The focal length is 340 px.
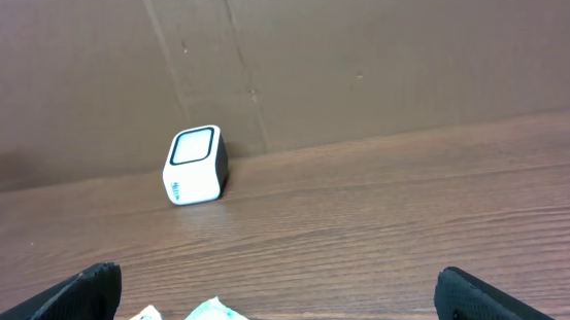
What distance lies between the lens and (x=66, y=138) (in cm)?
73.5

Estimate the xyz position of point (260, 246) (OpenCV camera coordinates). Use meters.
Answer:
(-0.030, 0.105, 0.405)

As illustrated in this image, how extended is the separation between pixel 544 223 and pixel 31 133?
0.945 metres

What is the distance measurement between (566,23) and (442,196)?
1.102ft

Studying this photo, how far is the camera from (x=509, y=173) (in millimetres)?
424

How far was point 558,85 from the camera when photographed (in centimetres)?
53.1

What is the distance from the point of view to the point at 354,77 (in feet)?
1.881

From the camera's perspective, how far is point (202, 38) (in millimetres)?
585

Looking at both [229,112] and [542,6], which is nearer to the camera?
[542,6]

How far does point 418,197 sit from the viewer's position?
42.5cm

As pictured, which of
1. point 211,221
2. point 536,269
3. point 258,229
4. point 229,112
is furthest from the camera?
point 229,112

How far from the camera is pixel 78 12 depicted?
60.1 cm

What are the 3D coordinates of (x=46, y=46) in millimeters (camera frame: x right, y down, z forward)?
(-469, -224, 642)

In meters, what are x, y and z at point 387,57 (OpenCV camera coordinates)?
(0.167, -0.169, 0.551)

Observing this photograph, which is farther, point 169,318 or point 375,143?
point 375,143

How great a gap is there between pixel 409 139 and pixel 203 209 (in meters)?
0.362

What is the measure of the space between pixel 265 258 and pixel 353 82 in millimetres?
344

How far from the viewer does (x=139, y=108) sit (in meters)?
0.668

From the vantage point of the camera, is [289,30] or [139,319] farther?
[289,30]

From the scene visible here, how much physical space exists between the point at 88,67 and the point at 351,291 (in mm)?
640

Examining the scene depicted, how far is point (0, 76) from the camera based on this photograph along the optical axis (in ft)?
2.275

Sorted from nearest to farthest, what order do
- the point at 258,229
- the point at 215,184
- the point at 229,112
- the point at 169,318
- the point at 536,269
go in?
the point at 536,269 < the point at 169,318 < the point at 258,229 < the point at 215,184 < the point at 229,112

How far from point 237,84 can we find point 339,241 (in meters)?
0.358
